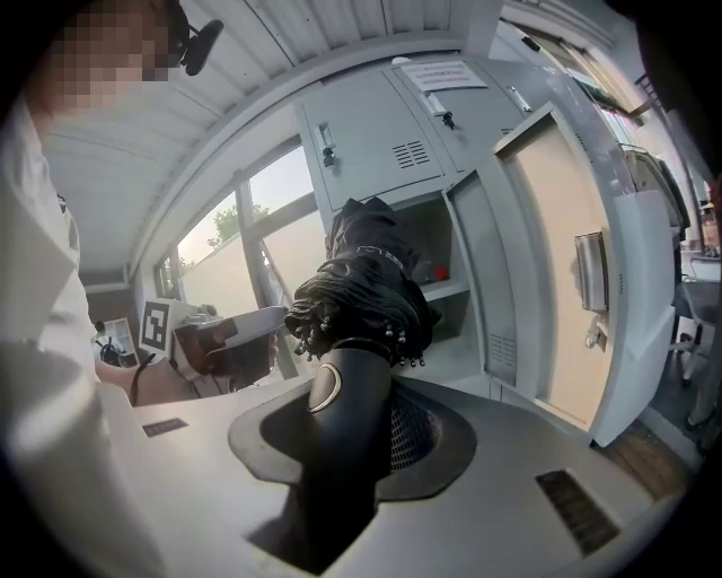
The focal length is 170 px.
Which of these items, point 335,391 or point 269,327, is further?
point 269,327

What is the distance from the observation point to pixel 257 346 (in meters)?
0.19

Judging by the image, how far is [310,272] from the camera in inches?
53.81

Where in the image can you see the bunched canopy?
[363,283]

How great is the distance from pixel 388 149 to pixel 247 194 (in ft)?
5.30

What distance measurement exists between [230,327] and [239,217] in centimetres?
161.2

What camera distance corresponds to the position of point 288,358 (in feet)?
4.44

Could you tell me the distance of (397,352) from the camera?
0.10 metres

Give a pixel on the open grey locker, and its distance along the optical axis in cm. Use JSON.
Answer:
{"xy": [446, 288], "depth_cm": 39.0}

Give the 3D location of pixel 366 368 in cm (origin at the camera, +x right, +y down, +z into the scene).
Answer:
(0.3, 4.4, 8.8)

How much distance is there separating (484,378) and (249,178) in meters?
2.18

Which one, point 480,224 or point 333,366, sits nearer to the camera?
point 333,366

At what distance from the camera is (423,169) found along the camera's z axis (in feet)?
1.07

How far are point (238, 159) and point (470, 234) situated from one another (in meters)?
1.93

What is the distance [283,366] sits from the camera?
1.30m

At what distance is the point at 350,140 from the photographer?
0.35m

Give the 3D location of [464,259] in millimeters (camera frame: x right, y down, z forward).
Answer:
(221, -61, 327)

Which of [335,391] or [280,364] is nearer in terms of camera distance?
[335,391]

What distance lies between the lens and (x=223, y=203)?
142.5cm
